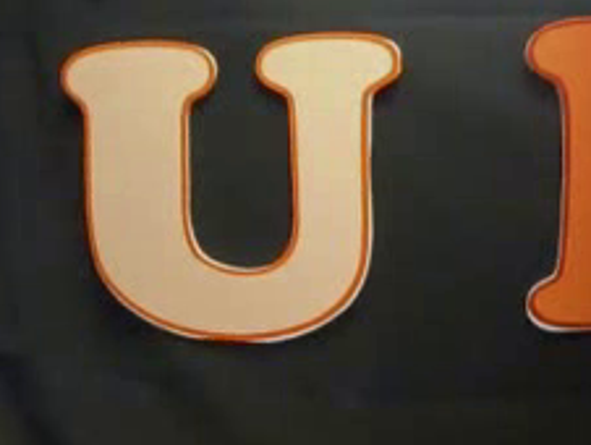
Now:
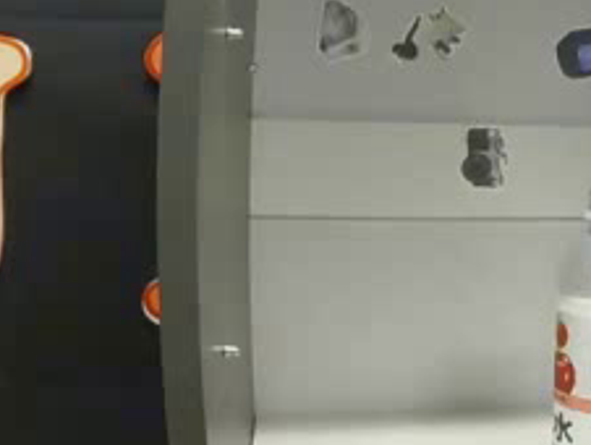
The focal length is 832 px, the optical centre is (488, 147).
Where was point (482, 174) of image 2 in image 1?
out of view
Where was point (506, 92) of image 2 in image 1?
out of view
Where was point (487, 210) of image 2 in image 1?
out of view
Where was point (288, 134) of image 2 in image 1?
out of view
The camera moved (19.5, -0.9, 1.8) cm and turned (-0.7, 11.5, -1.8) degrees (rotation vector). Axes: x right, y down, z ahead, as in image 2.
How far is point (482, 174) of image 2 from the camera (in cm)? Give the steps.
Match in image 1: out of view, so can't triangulate
Estimated depth ≈ 59.2 cm
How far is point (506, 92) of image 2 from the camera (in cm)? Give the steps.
Match in image 1: out of view, so can't triangulate
Estimated depth ≈ 60.2 cm
